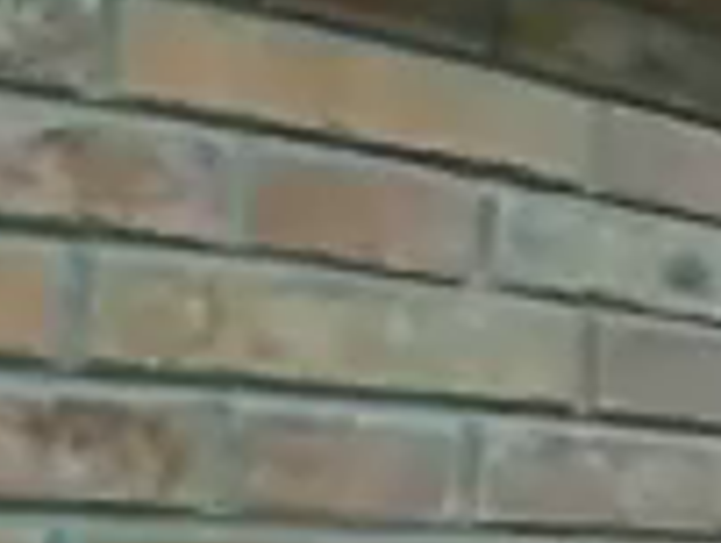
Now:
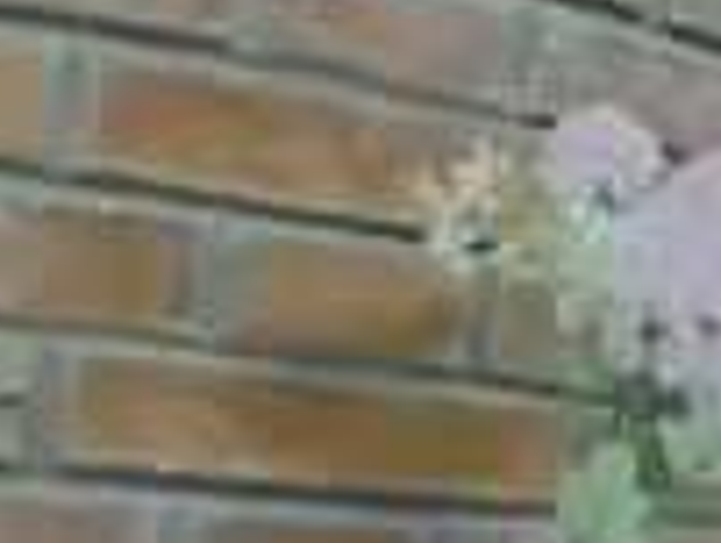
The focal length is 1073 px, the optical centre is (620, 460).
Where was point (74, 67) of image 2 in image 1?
out of view
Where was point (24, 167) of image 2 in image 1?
out of view
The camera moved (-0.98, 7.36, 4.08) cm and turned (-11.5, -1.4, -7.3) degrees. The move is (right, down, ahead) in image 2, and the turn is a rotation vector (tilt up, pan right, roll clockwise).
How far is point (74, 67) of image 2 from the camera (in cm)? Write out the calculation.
Match in image 1: out of view, so can't triangulate
Depth by eye ~ 36.8 cm
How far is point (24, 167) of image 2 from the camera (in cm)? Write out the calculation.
Match in image 1: out of view, so can't triangulate
Depth by eye ~ 36.8 cm
